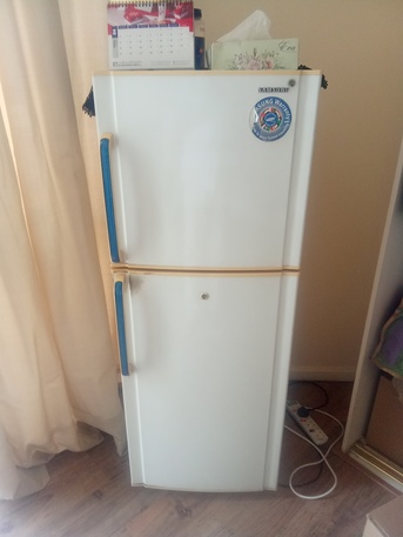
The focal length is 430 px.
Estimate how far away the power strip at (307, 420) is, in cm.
211.8
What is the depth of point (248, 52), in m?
1.144
